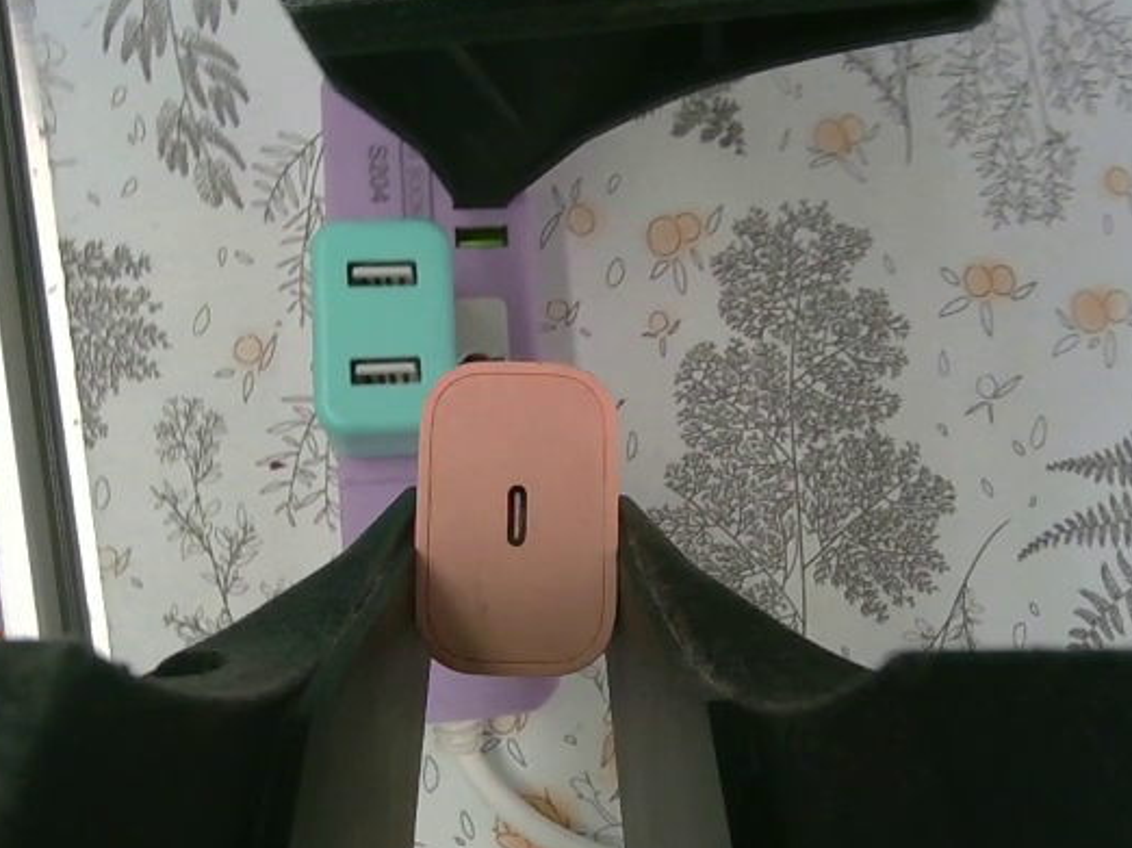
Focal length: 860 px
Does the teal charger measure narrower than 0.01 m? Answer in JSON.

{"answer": false}

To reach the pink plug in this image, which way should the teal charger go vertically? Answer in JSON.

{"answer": "down"}

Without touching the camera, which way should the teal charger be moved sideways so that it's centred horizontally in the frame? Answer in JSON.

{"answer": "right"}

